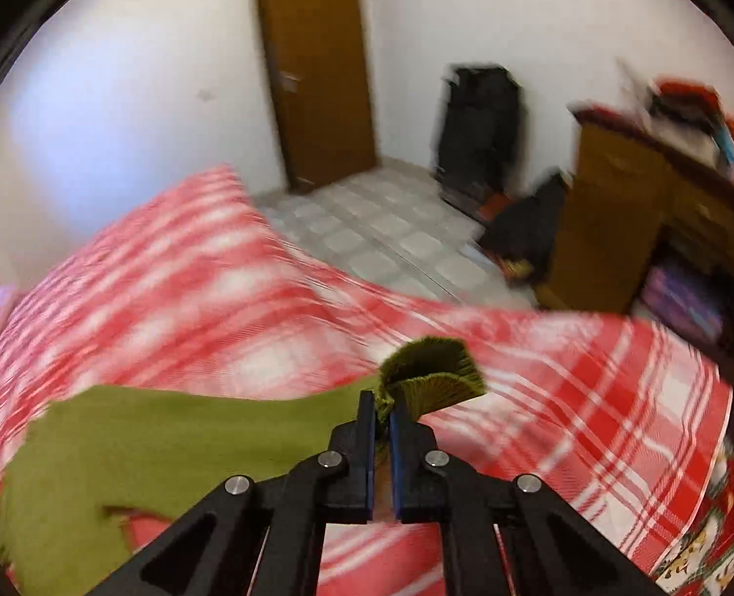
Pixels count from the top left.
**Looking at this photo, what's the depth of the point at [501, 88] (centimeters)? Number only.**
111.9

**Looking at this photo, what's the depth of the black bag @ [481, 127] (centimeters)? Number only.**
132.4

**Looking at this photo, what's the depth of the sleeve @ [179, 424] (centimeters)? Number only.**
23.5

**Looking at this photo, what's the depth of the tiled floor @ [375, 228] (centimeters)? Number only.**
174.5

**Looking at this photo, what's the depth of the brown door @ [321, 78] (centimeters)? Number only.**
181.6

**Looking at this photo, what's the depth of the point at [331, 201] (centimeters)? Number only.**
214.6

